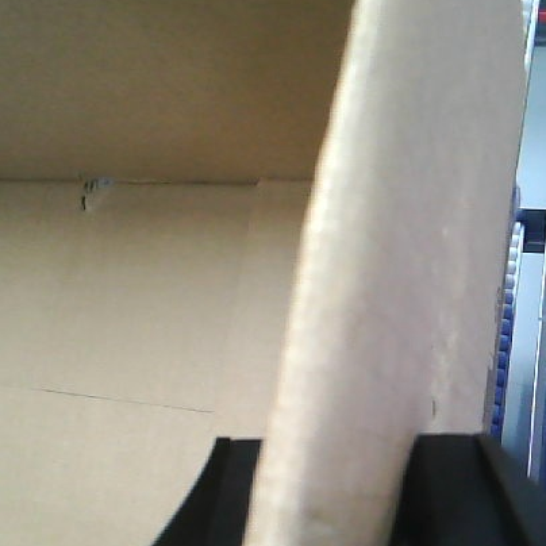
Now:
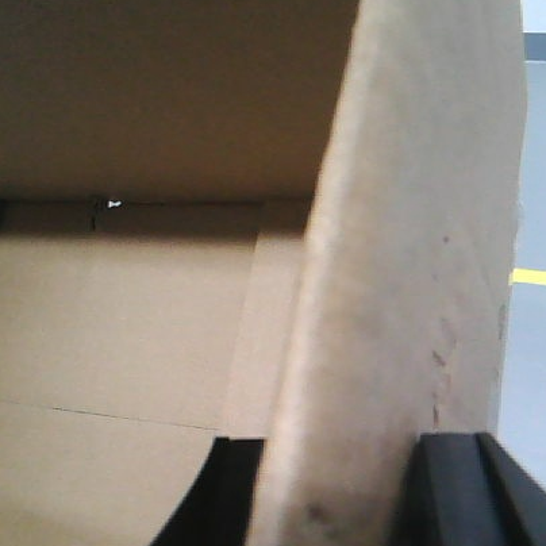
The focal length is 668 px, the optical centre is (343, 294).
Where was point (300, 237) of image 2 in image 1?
[296, 223]
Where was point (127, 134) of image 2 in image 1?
[125, 120]
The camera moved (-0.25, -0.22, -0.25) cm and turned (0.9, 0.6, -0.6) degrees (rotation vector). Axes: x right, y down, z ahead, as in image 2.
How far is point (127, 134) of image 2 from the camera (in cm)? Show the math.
Same point in image 1: (125, 120)
Lens distortion: small
Corrected for the turn = (125, 120) rotated by (-0.9, -0.6, 0.6) degrees = (120, 128)
Shift in x = 120 - 127 = -7 px, too small to triangulate
Depth ≈ 31.8 cm
